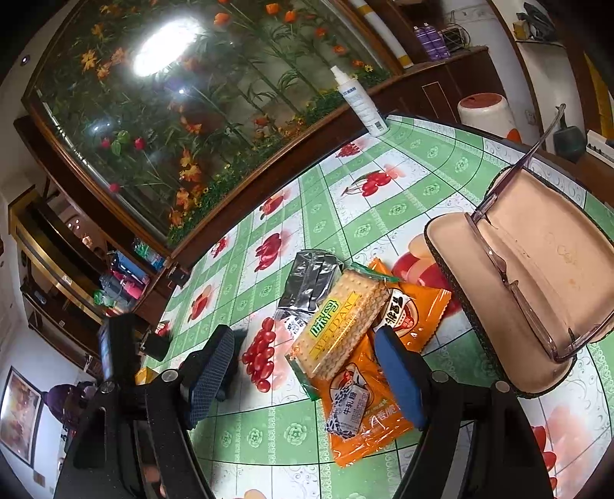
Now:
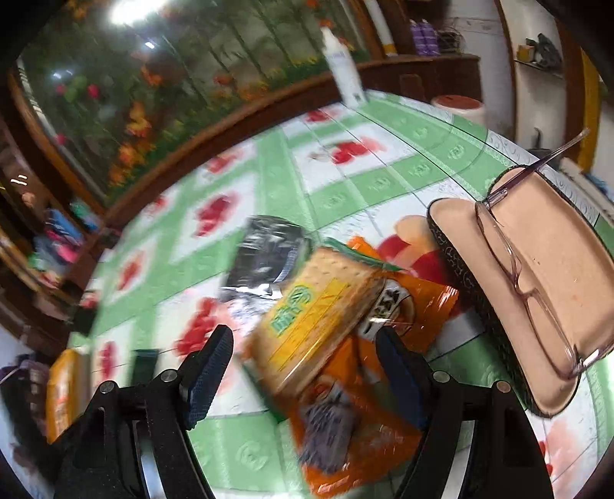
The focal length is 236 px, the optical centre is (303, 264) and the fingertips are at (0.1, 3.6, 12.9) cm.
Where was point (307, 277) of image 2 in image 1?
[336, 293]
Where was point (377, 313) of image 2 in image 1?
[390, 316]
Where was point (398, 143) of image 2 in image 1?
[414, 166]
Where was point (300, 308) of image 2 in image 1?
[329, 316]
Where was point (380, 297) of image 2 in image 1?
[390, 303]
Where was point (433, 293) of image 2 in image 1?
[430, 296]
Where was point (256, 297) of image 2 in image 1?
[303, 312]
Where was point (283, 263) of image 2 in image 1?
[322, 286]
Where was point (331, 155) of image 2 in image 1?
[361, 187]
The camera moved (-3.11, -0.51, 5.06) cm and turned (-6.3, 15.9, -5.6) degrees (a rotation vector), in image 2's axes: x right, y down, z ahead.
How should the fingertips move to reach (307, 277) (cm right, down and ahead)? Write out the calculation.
Same point in image 1: (336, 293)
Lens distortion: small
Corrected for the turn = (336, 293) rotated by (6.3, -15.9, 5.6) degrees = (268, 267)
Shift in x = 268 - 307 = -39 px
Pixels from centre = 268 - 303 = -35 px
Depth = (focal length * move right - pixels from centre * move ahead) / shift = (236 * (-3.11) - (-35) * 5.06) / (-39) = (-733.96 - (-177.1)) / (-39) = -556.86 / (-39) = 14.3 cm
Right of the camera = (x - centre x) * depth / focal length = (307 - 303) * 14.3 / 236 = 0.2 cm
Down from the camera = (y - centre y) * depth / focal length = (277 - 264) * 14.3 / 236 = 0.8 cm
Offset = (right, down, depth) - fingertips = (0.2, 0.8, 14.3) - (0.1, 3.6, 12.9) = (0.1, -2.8, 1.4) cm
Is that point where the fingertips would close? no
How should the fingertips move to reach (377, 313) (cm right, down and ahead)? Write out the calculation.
Same point in image 1: (390, 316)
Lens distortion: small
Corrected for the turn = (390, 316) rotated by (6.3, -15.9, 5.6) degrees = (316, 292)
Shift in x = 316 - 377 = -61 px
Pixels from centre = 316 - 303 = 13 px
Depth = (focal length * move right - pixels from centre * move ahead) / shift = (236 * (-3.11) - 13 * 5.06) / (-61) = (-733.96 - 65.78) / (-61) = -799.74 / (-61) = 13.1 cm
Right of the camera ≈ 4.4 cm
Down from the camera ≈ 2.9 cm
Offset = (right, down, depth) - fingertips = (4.4, 2.9, 13.1) - (0.1, 3.6, 12.9) = (4.3, -0.7, 0.2) cm
Is that point where the fingertips would close? maybe
